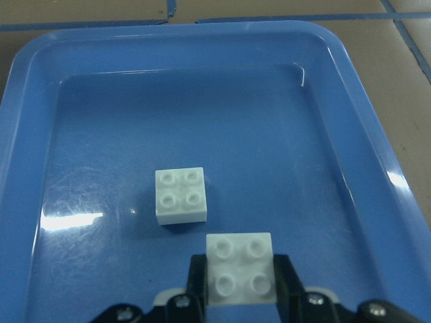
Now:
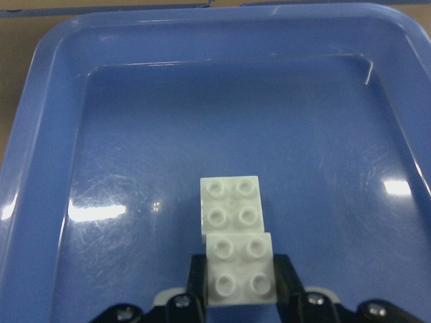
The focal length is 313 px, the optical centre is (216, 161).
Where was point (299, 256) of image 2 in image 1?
[237, 227]
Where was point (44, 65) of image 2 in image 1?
[20, 75]
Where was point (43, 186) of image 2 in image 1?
[22, 177]
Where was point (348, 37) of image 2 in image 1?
[284, 48]
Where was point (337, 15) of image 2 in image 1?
[273, 30]
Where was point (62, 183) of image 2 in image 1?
[38, 175]
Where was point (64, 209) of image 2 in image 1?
[40, 196]
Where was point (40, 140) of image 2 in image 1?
[19, 138]
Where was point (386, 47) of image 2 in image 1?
[314, 57]
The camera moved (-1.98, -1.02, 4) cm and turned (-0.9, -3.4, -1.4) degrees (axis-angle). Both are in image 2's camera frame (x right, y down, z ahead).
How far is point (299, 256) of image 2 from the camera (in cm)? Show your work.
Match in image 1: (237, 227)
Lens distortion: small
With the camera's turn undone = (237, 227) rotated by (0.9, 3.4, 1.4) degrees = (254, 223)
Parallax in x = 254 - 299 = -45 px
Pixels from centre = 254 - 216 = 38 px
Depth = (focal length * move right - pixels from centre * move ahead) / parallax = (313 * (-1.98) - 38 * 4) / (-45) = (-619.74 - 152) / (-45) = -771.74 / (-45) = 17.1 cm
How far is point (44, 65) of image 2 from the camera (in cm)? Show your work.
Match in image 1: (20, 75)
Lens distortion: small
With the camera's turn undone = (20, 75) rotated by (0.9, 3.4, 1.4) degrees = (46, 68)
Parallax in y = 68 - 65 = 3 px, too small to triangulate
Estimated depth ≈ 20.3 cm
